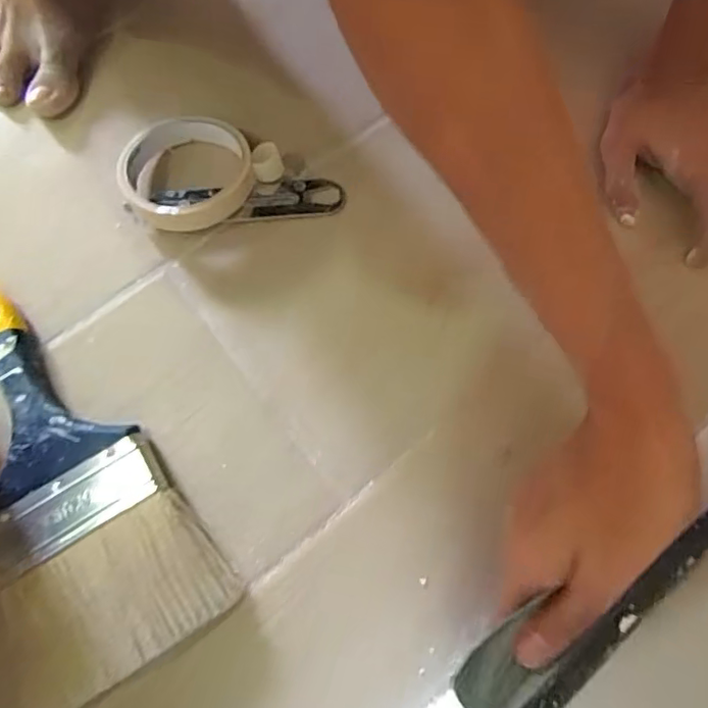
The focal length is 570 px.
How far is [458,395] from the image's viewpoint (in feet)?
1.190

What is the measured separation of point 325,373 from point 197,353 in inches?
3.35

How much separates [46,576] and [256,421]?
134 mm

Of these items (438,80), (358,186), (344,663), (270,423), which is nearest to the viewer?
(438,80)

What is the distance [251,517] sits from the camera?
0.354 meters

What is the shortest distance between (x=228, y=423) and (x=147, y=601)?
10.3 centimetres

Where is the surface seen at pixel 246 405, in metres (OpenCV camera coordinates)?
(-0.067, 0.032, 0.372)

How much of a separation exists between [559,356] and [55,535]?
0.307m

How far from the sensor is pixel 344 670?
0.331 metres

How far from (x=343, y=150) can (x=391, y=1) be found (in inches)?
7.90

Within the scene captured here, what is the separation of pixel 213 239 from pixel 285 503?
0.596 feet

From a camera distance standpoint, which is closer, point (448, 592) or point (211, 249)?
point (448, 592)

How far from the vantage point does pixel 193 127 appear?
40.8 centimetres

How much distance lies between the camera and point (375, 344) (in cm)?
38.4

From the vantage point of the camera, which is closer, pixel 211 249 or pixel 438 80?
pixel 438 80

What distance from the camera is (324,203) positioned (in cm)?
39.9

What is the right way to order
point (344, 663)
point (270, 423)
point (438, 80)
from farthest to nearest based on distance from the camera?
point (270, 423) → point (344, 663) → point (438, 80)

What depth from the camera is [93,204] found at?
410 mm

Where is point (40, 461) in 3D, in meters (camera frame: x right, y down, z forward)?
(-0.181, 0.061, 0.350)

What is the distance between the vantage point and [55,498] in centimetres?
34.2

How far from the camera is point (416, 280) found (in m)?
0.390

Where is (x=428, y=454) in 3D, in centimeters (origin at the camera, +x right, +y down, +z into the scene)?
(4.7, 6.1, 35.8)

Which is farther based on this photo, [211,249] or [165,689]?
[211,249]
